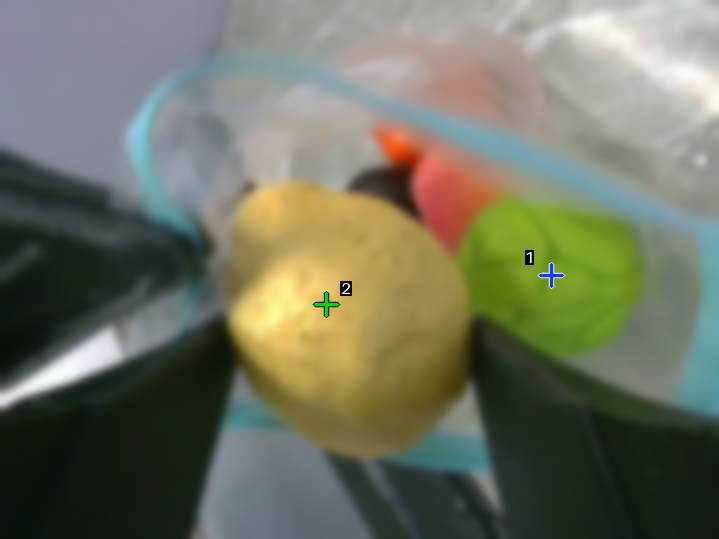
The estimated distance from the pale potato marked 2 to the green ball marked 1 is 10.6 cm.
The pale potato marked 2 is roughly 7.1 cm across.
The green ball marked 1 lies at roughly 17.5 cm from the camera.
